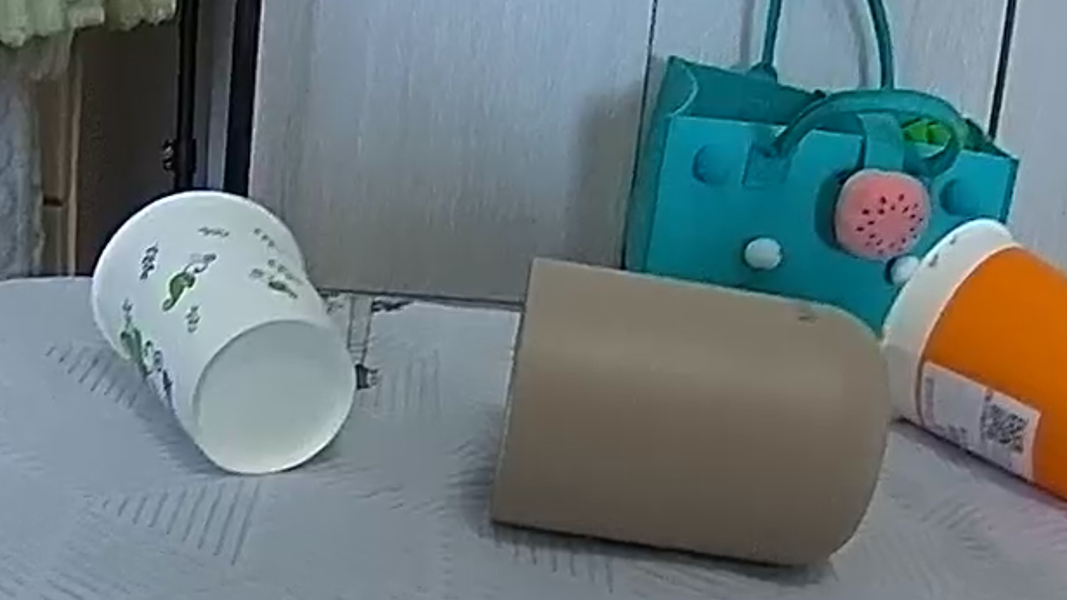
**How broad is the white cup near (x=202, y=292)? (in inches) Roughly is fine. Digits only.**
2

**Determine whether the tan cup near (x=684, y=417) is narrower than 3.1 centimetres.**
nope

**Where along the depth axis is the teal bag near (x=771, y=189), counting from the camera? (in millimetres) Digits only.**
936

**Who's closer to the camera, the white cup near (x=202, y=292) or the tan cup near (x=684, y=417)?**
tan cup

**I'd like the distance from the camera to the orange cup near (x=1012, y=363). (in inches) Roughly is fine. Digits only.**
16

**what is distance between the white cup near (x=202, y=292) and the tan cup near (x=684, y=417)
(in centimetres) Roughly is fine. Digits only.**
15

